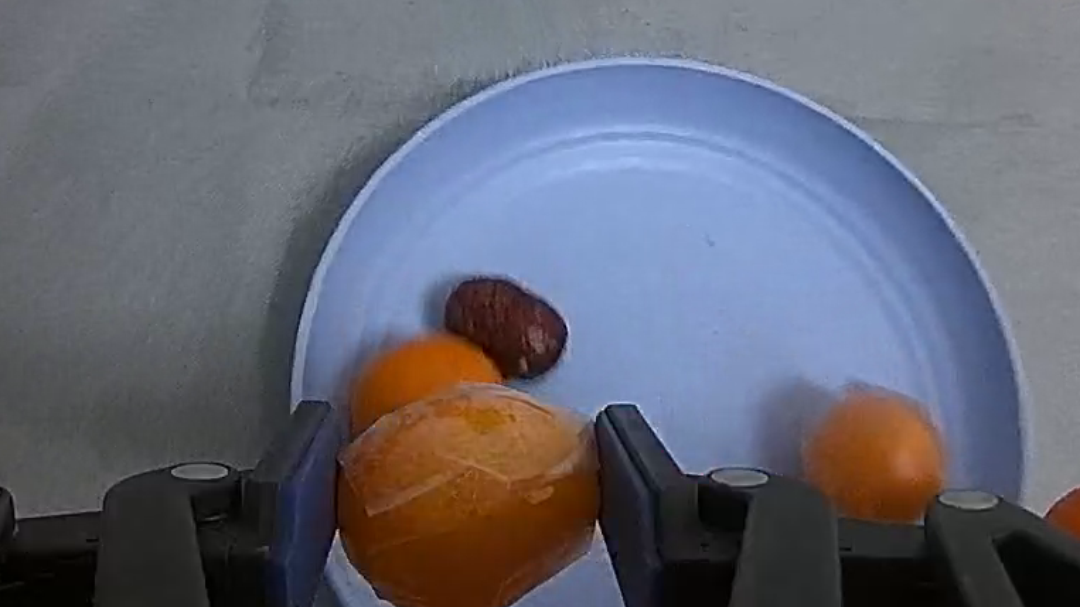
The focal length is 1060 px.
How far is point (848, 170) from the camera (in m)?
0.30
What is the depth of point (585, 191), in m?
0.29
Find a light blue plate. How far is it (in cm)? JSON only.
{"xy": [702, 187], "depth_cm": 30.0}
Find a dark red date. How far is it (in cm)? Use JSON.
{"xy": [508, 327], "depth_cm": 25.9}
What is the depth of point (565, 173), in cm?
29.5
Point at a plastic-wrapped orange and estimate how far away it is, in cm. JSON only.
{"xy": [466, 504], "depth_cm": 12.9}
